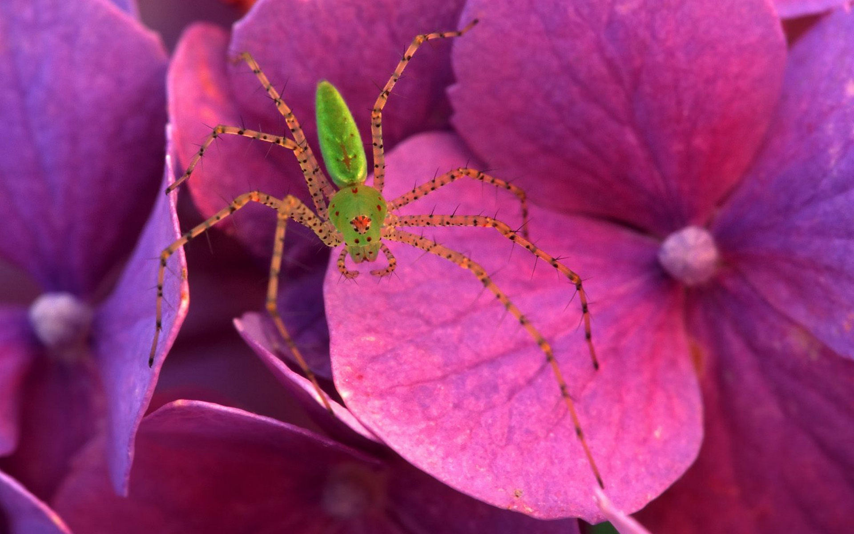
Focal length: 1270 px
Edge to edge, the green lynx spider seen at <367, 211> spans 3.1 centimetres.
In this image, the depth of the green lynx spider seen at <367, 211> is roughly 9.7 centimetres.
